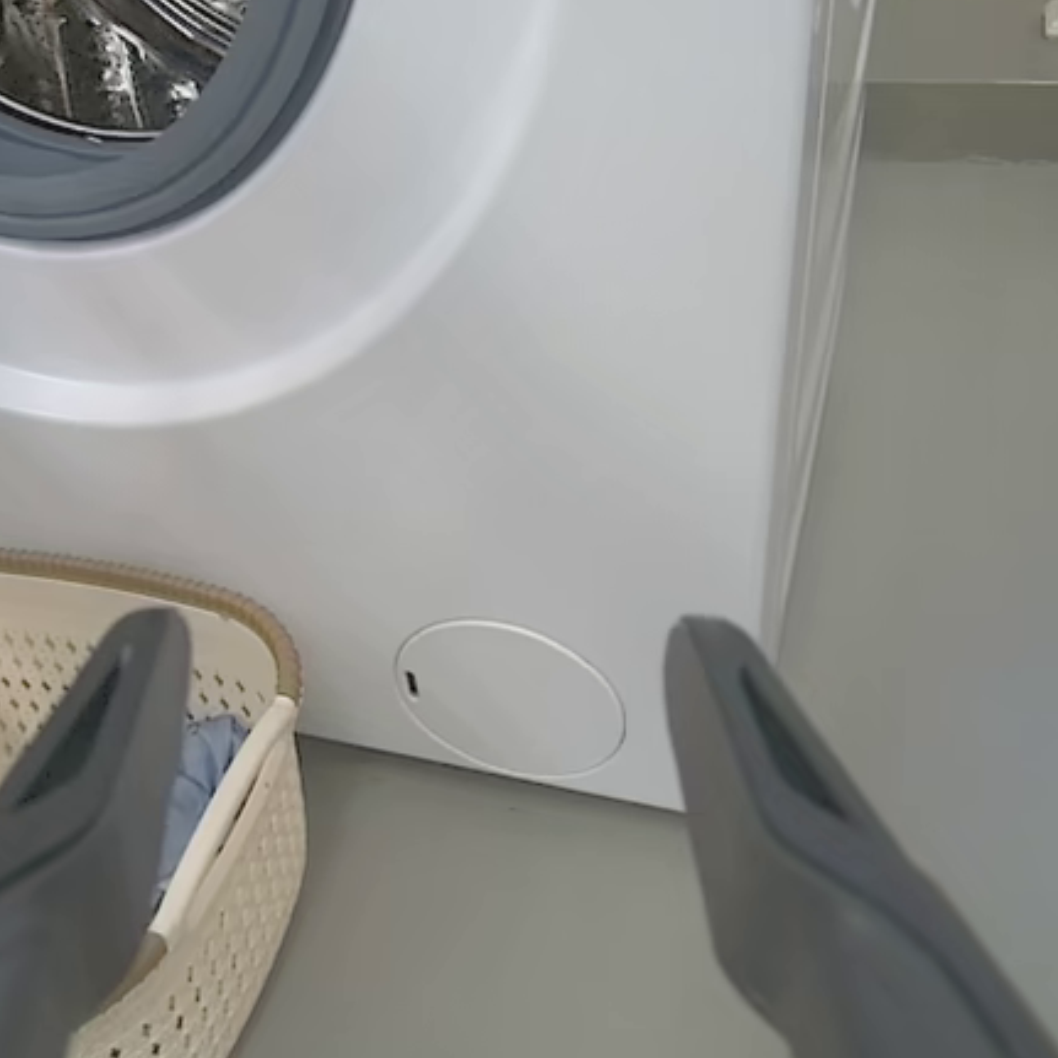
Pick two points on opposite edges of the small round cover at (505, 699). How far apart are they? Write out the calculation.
True size: about 10.4 cm
Edge pixels: (393, 671), (626, 729)
Apparent size = sqrt((626 - 393)^2 + (729 - 671)^2) = 240 px
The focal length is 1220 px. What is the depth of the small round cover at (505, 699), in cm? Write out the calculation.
Depth = focal length * true size / apparent size = 1220 * 10.4 / 240 = 52.9 cm
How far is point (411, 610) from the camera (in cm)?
51.2
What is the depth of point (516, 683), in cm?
51.7
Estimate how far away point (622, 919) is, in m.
0.524
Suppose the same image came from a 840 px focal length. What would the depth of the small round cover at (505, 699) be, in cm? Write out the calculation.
Depth = focal length * true size / apparent size = 840 * 10.4 / 240 = 36.4 cm
